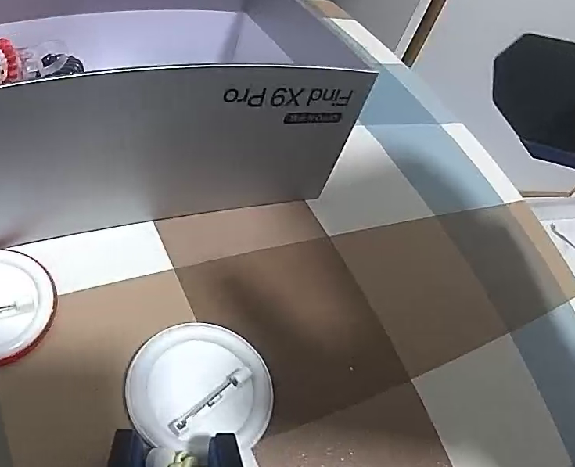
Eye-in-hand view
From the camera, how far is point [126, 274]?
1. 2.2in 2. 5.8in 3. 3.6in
2. 5.8in
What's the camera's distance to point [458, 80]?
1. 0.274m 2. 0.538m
2. 0.538m
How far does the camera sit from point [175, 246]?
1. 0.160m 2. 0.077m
1. 0.160m
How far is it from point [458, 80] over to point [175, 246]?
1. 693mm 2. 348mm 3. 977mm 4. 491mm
4. 491mm
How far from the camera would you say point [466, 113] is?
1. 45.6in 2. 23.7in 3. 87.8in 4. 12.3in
2. 23.7in
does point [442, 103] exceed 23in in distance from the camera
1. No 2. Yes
1. No
